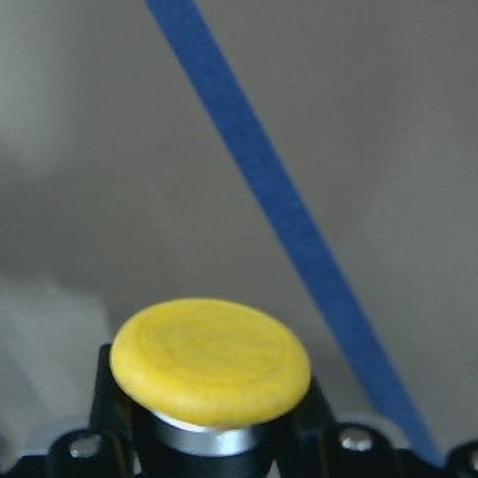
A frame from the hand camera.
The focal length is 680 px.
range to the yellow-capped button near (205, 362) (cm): 12.9
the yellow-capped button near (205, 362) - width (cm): 3.9
